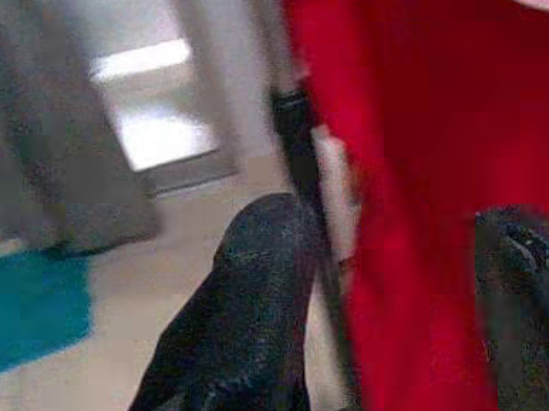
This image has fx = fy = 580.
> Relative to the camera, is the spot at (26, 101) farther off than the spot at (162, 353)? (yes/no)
Yes.
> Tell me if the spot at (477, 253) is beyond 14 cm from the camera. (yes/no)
No.
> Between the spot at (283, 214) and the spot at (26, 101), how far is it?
107.0 cm.
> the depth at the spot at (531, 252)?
7.2 cm.
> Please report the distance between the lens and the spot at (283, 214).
8.8 cm.
